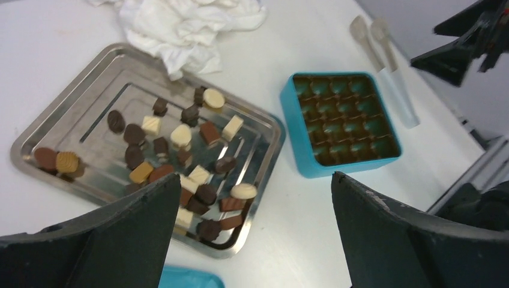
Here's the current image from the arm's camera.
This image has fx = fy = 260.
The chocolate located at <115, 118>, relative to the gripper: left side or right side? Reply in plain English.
Hmm, left.
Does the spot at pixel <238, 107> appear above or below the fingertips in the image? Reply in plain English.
The spot at pixel <238, 107> appears above the fingertips in the image.
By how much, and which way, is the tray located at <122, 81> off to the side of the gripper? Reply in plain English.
Around 226 millimeters to the left.
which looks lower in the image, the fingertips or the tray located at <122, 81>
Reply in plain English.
The fingertips are lower in the image.
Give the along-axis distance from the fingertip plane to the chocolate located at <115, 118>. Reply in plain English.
Approx. 202 millimeters.
